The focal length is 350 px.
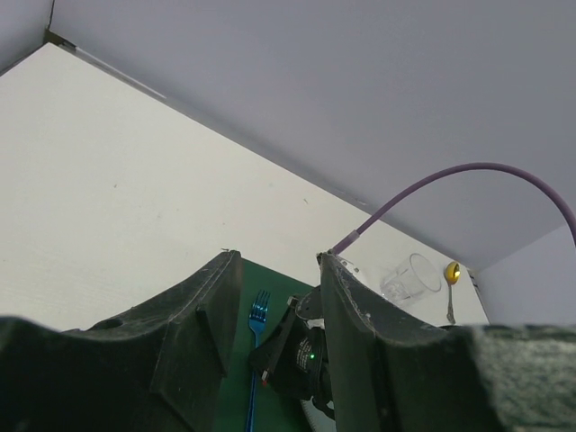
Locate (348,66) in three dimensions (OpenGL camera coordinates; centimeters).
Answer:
(10.4, 27.9, -63.8)

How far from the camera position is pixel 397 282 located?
67.2cm

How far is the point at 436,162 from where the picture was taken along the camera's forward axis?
783 mm

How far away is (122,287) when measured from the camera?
0.408 metres

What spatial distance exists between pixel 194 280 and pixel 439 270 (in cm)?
90.1

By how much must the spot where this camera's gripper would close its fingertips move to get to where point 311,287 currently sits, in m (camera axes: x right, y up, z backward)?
(0.038, -0.097, -0.440)

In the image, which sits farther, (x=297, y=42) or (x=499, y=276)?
(x=499, y=276)

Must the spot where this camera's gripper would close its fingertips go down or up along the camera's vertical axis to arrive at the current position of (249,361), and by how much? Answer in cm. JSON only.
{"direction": "down", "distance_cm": 15.9}

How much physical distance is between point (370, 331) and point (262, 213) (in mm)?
568

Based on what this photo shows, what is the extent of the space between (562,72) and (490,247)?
498mm

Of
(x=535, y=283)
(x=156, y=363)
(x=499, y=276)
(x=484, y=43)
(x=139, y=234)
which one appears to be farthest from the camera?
(x=499, y=276)

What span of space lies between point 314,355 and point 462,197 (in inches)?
26.96

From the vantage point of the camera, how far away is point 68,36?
24.43 inches

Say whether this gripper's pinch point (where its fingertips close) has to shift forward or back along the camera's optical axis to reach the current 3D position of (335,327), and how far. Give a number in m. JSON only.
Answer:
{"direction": "back", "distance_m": 0.051}

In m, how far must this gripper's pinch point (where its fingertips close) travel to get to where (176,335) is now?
0.084

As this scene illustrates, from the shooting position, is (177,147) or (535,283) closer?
(177,147)

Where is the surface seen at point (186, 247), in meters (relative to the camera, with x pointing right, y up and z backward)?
(-0.148, -0.038, -0.495)

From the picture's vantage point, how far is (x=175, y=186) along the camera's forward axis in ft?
1.811

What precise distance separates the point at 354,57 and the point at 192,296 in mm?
631

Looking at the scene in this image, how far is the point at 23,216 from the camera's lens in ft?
1.286

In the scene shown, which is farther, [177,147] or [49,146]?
[177,147]

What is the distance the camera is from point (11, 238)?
1.216 feet

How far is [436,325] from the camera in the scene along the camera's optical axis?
0.744 m

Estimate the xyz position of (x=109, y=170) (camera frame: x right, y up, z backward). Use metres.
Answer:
(-0.259, 0.070, -0.497)

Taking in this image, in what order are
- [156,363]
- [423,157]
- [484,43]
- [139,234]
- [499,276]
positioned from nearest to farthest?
[156,363] < [139,234] < [484,43] < [423,157] < [499,276]

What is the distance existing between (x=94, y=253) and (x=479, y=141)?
738 millimetres

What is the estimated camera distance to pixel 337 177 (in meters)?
0.826
